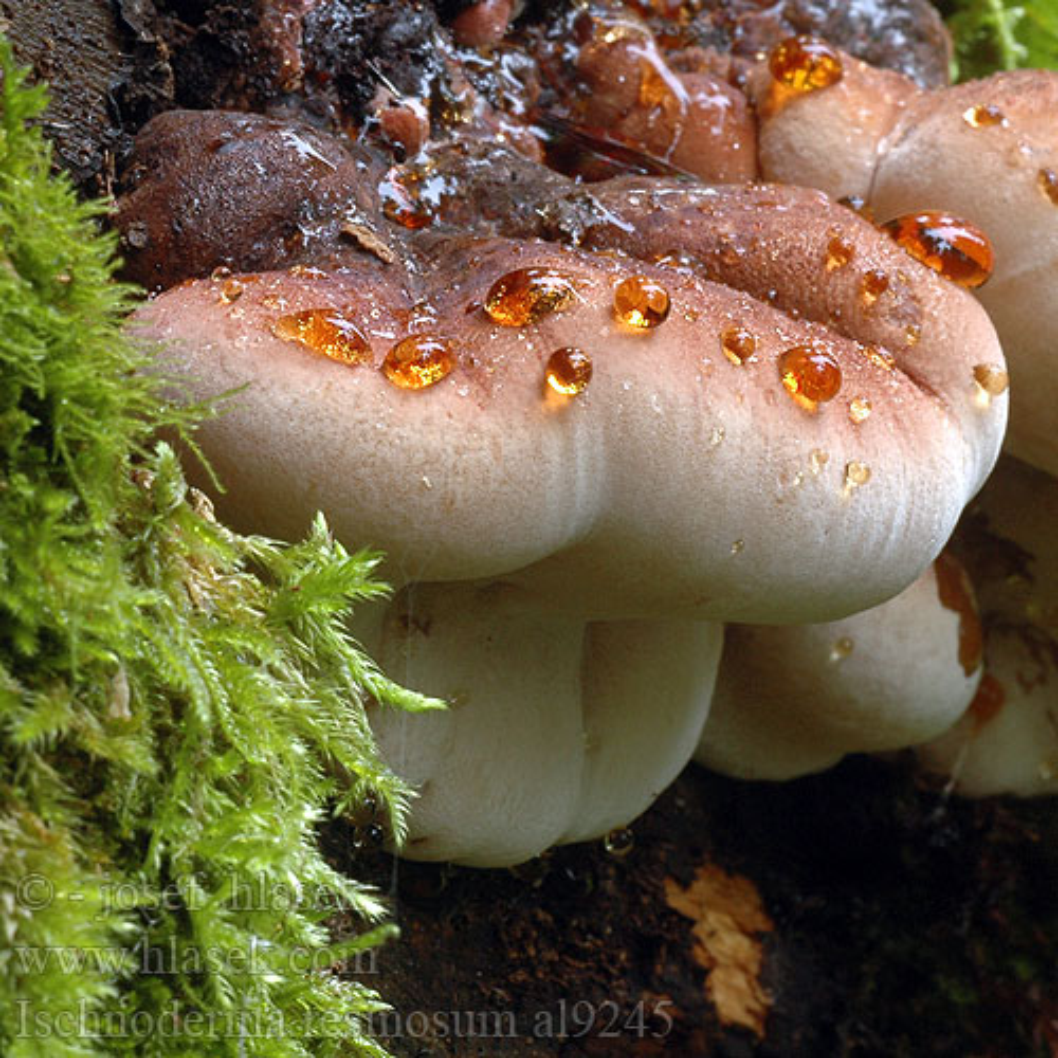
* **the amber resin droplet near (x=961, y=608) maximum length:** 1.3 cm.
